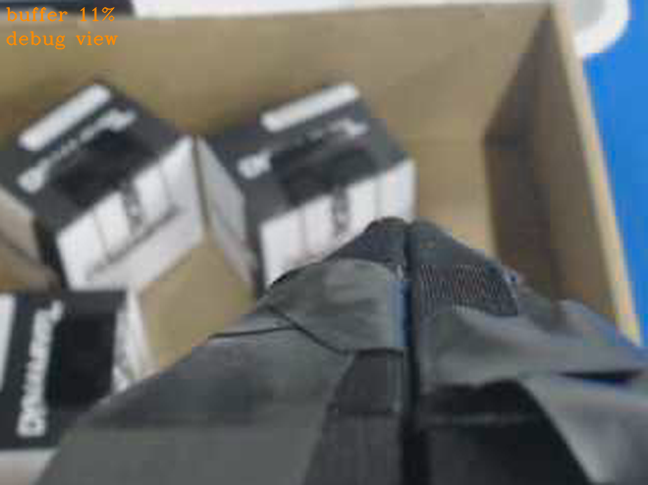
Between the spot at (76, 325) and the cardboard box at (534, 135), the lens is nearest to the spot at (76, 325).
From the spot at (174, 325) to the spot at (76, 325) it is 2.6 inches.
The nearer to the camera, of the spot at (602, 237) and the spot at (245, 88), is the spot at (602, 237).
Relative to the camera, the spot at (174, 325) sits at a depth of 18.4 inches.
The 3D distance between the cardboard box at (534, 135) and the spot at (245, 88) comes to 4.5 inches.
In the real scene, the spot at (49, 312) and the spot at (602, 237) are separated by 6.9 inches, point to point.
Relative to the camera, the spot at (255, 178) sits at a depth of 17.6 inches.
